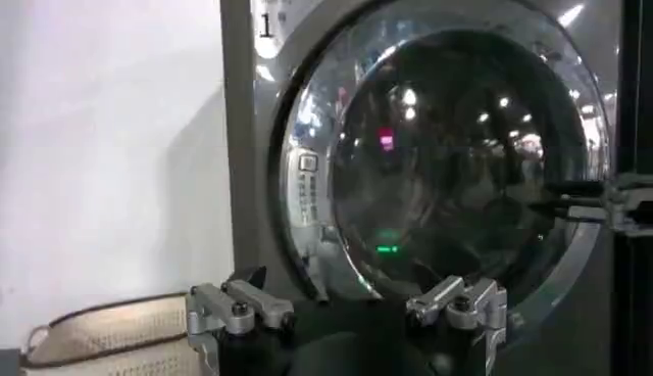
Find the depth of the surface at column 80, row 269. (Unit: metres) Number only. 1.167
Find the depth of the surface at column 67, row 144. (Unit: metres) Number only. 1.156
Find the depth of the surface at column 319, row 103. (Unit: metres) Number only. 0.471
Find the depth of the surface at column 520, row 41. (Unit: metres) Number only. 0.519
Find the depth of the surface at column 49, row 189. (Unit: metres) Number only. 1.147
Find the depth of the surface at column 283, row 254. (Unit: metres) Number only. 0.496
